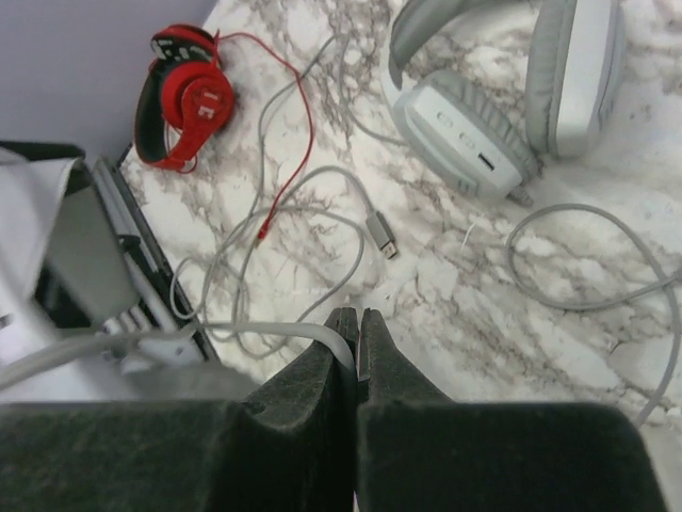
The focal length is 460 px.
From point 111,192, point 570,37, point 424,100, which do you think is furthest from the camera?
point 111,192

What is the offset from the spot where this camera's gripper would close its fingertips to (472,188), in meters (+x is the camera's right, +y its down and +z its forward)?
(0.090, -0.070, 0.186)

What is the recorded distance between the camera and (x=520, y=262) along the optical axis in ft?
1.18

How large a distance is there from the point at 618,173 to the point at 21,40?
0.74 m

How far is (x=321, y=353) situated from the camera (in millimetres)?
102

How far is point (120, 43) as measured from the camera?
27.82 inches

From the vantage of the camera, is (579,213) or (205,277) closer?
(579,213)

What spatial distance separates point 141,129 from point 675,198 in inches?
25.92

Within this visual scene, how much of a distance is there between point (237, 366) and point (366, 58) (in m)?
0.37

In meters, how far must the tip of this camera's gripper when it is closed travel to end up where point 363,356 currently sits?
0.05

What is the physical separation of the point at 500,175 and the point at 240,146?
37.7cm

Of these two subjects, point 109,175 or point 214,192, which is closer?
point 214,192

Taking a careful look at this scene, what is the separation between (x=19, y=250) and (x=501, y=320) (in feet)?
1.02

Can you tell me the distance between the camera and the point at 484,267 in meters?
0.38

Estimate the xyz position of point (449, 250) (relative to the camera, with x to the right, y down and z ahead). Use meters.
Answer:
(0.095, -0.005, 0.398)

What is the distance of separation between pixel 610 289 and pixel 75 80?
2.492 ft

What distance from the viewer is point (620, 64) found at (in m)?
0.28

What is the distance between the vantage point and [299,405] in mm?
73

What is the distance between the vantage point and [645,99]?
1.052ft

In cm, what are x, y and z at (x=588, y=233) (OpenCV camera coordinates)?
(18.5, -1.7, 33.1)

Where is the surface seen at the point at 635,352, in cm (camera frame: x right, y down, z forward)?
(20.3, 6.6, 30.1)

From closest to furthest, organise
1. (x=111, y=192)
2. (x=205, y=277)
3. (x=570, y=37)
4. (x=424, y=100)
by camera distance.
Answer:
(x=570, y=37) → (x=424, y=100) → (x=205, y=277) → (x=111, y=192)

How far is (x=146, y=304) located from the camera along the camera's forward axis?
65.3cm

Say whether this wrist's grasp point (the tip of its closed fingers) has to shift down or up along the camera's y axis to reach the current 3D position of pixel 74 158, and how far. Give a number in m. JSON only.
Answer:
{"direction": "up", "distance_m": 0.068}

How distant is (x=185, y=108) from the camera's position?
1.824 feet

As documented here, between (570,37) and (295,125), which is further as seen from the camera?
(295,125)

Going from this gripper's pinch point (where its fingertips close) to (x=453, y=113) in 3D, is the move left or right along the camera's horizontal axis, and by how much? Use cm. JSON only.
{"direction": "right", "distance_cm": 7.0}
